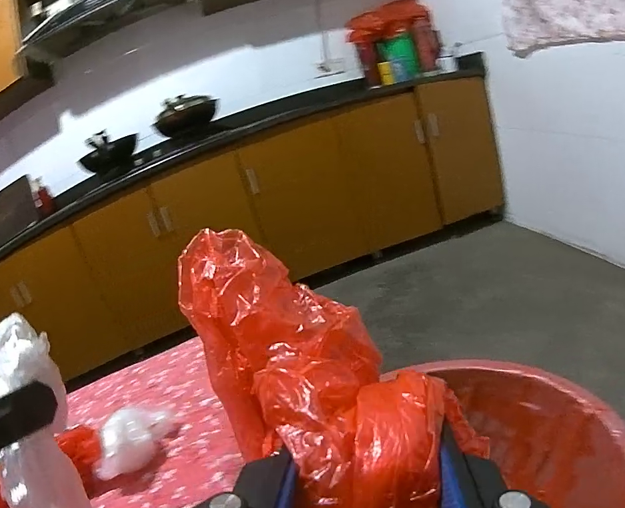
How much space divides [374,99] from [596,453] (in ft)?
5.419

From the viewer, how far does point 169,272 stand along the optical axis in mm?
1680

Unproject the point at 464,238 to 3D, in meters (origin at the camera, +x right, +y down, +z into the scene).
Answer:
(0.717, -0.088, 1.865)

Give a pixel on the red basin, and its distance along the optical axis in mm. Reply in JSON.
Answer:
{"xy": [587, 432], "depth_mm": 237}

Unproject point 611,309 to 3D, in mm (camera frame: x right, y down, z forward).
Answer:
(935, 139, 1032)

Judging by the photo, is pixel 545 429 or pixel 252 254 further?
pixel 545 429

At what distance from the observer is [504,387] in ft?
1.022

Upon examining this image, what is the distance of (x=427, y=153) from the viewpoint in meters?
1.755

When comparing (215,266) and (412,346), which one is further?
(412,346)

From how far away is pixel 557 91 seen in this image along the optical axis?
1.273 m

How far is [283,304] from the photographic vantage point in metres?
0.128

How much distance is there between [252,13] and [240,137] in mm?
935

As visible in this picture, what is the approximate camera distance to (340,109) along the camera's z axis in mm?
1645

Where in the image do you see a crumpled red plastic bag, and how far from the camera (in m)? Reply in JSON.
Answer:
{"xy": [320, 386], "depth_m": 0.105}

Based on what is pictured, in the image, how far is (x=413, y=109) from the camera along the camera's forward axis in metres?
1.689

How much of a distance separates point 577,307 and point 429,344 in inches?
20.11

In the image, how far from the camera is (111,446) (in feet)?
1.011

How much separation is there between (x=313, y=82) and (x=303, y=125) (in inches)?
25.32

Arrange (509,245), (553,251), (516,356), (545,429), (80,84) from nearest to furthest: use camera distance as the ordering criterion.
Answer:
(545,429)
(516,356)
(553,251)
(509,245)
(80,84)
